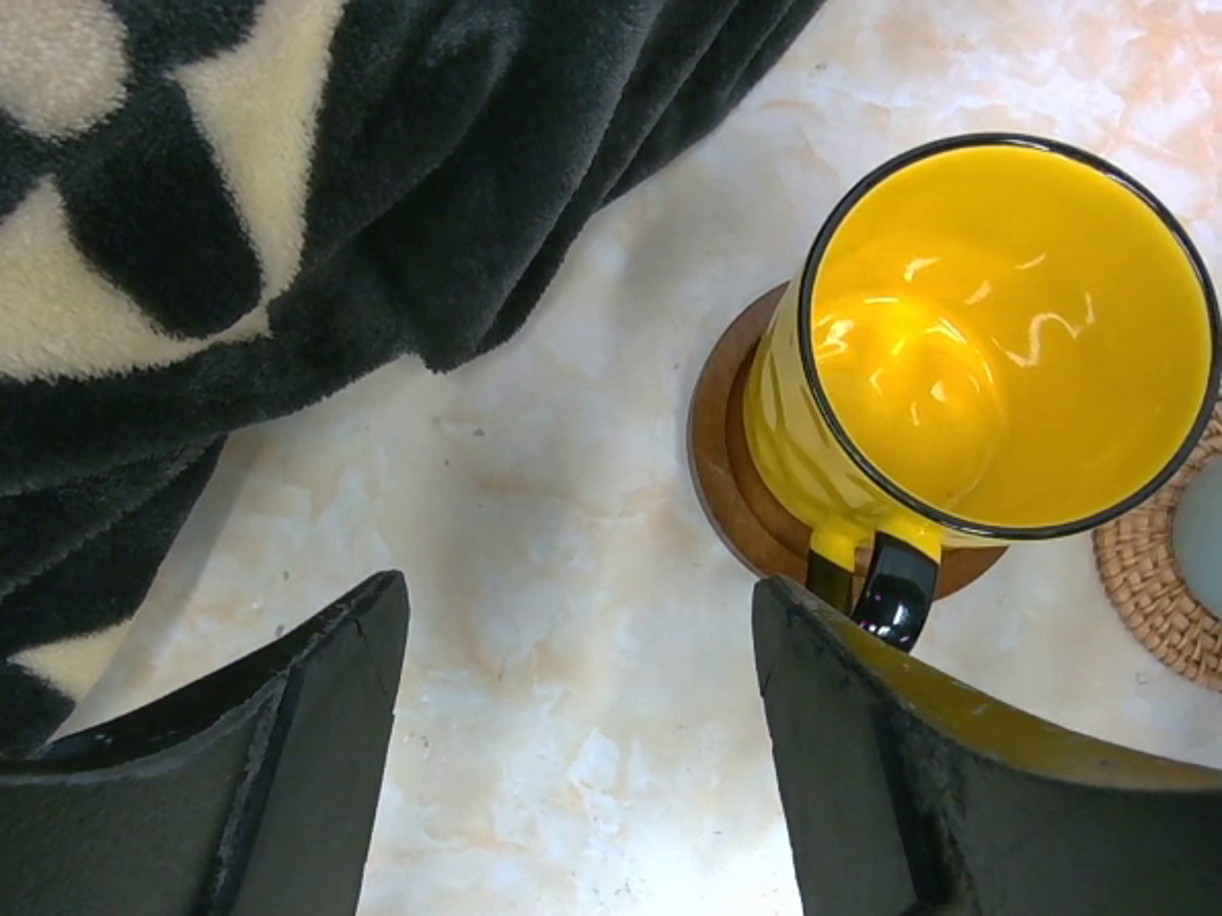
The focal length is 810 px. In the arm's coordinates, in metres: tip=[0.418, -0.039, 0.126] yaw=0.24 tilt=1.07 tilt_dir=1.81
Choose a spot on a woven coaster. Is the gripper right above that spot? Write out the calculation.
Woven coaster: pixel (1177, 631)
Spot straight below the gripper: (585, 620)
Offset right in the image ≈ 0.183 m
Offset up in the image ≈ -0.004 m
Image right, in the arm's axes = (cos(yaw), sin(yaw)) = (cos(0.24), sin(0.24)) = (0.971, 0.238)
Image up, in the arm's axes = (-sin(yaw), cos(yaw)) = (-0.238, 0.971)
Move = offset right · image right + offset up · image up = 0.183 · (0.971, 0.238) + (-0.004) · (-0.238, 0.971) = (0.179, 0.040) m
Goal = tip + move = (0.418, -0.039) + (0.179, 0.040) = (0.597, 0.001) m
Length of the move = √(0.179² + 0.040²) = 0.183 m
Lined up (within 0.02 m)? 0.183 ≥ 0.02, so no
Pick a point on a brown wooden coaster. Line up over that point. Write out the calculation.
Brown wooden coaster: pixel (767, 539)
Spot straight below the gripper: (585, 620)
Offset right in the image ≈ 0.056 m
Offset up in the image ≈ 0.024 m
Image right, in the arm's axes = (cos(yaw), sin(yaw)) = (cos(0.24), sin(0.24)) = (0.971, 0.238)
Image up, in the arm's axes = (-sin(yaw), cos(yaw)) = (-0.238, 0.971)
Move = offset right · image right + offset up · image up = 0.056 · (0.971, 0.238) + 0.024 · (-0.238, 0.971) = (0.049, 0.037) m
Goal = tip + move = (0.418, -0.039) + (0.049, 0.037) = (0.467, -0.002) m
Length of the move = √(0.049² + 0.037²) = 0.061 m
Lined up before moving (within 0.02 m)? 0.061 ≥ 0.02, so no
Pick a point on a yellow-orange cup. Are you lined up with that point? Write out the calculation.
Yellow-orange cup: pixel (986, 364)
Spot straight below the gripper: (585, 620)
Offset right in the image ≈ 0.121 m
Offset up in the image ≈ 0.075 m
Image right, in the arm's axes = (cos(yaw), sin(yaw)) = (cos(0.24), sin(0.24)) = (0.971, 0.238)
Image up, in the arm's axes = (-sin(yaw), cos(yaw)) = (-0.238, 0.971)
Move = offset right · image right + offset up · image up = 0.121 · (0.971, 0.238) + 0.075 · (-0.238, 0.971) = (0.100, 0.102) m
Goal = tip + move = (0.418, -0.039) + (0.100, 0.102) = (0.518, 0.063) m
Length of the move = √(0.100² + 0.102²) = 0.143 m
Lined up (within 0.02 m)? 0.143 ≥ 0.02, so no
